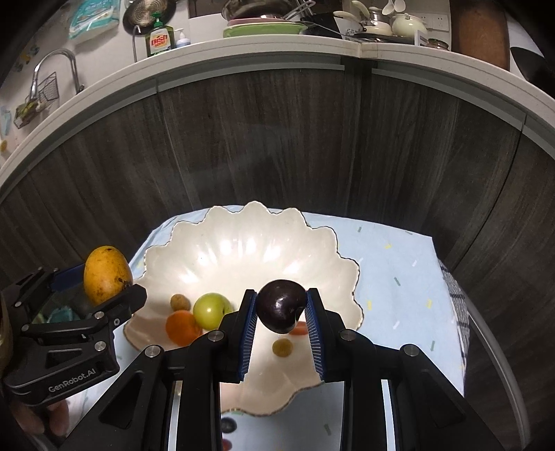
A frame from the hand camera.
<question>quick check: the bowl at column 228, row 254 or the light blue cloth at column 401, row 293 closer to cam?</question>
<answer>The light blue cloth is nearer.</answer>
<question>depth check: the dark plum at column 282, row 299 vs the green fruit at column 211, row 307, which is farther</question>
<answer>The green fruit, it's more distant.</answer>
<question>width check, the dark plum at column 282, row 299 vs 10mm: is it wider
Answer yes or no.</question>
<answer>Yes.</answer>
